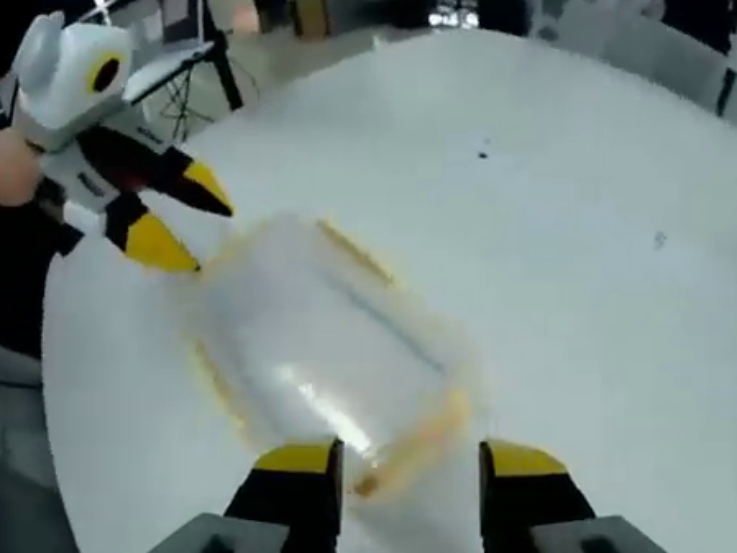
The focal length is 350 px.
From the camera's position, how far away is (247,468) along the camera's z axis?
0.638ft

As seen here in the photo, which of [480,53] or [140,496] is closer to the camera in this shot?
[140,496]

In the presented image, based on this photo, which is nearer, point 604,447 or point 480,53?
point 604,447

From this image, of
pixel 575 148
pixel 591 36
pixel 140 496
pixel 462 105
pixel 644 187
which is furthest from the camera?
pixel 591 36

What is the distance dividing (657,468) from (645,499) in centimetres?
2.2

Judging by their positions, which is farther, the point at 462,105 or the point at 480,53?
the point at 480,53

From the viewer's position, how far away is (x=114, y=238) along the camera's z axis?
0.531 feet

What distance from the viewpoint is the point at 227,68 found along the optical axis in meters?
0.70

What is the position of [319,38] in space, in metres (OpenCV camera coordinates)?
(-0.790, -3.380, 4.091)

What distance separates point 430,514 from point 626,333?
18.3cm

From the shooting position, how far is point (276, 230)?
331 mm

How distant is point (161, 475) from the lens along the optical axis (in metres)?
0.20

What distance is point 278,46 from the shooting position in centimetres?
412.8

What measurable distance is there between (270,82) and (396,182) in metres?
3.42

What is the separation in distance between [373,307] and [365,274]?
0.03 meters

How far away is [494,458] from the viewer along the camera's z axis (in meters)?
0.09

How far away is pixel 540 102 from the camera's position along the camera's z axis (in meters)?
0.43

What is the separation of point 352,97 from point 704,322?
557 mm

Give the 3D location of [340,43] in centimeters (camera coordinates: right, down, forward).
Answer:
(-42.9, -293.9, 368.2)

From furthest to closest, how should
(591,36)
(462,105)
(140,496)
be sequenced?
1. (591,36)
2. (462,105)
3. (140,496)

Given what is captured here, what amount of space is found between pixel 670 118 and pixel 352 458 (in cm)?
68.3

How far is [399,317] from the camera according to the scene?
24.6 centimetres

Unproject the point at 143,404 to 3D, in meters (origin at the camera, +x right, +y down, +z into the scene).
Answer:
(-0.194, 0.104, 0.236)
